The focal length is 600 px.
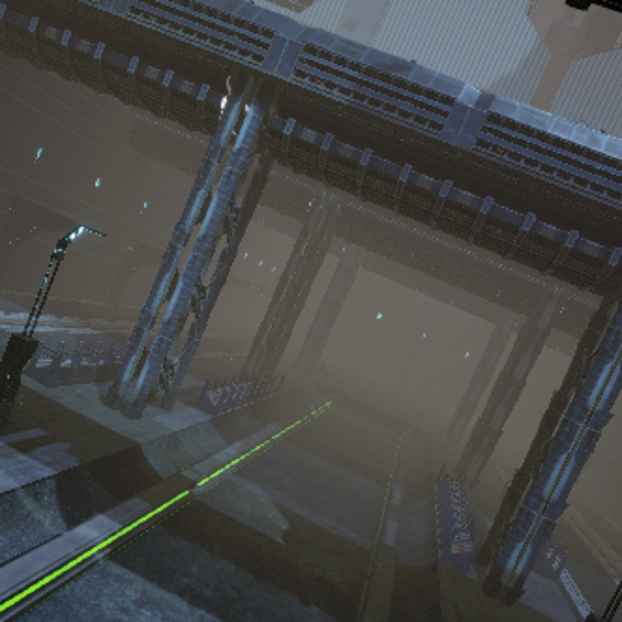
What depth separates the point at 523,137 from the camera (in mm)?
17875

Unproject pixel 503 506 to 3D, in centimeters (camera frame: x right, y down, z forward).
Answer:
(671, 687, 2035)

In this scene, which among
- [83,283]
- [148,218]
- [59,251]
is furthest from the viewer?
[148,218]

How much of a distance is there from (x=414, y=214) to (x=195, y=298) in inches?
315

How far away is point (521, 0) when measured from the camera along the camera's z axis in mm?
43459

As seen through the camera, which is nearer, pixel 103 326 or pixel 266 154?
pixel 266 154

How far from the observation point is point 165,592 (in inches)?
514

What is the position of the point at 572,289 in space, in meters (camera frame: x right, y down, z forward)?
(13.59, -1.04, 31.19)

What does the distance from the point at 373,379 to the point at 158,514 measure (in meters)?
56.7

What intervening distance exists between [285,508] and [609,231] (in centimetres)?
1395

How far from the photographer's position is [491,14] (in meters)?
43.8

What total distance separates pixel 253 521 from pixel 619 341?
1248 centimetres

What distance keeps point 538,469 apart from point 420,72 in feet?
42.3

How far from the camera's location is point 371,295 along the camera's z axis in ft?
256

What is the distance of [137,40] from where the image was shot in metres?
20.6

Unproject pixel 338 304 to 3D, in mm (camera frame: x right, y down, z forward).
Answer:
(2253, -400, 49541)

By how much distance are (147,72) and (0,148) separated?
12054 mm

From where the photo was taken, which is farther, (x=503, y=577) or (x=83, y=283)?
(x=83, y=283)

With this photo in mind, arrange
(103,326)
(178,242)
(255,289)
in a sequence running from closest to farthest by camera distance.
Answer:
1. (178,242)
2. (103,326)
3. (255,289)

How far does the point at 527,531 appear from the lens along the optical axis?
694 inches

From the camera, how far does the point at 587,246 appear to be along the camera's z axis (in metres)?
17.9

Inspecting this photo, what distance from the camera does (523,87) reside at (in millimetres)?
43066
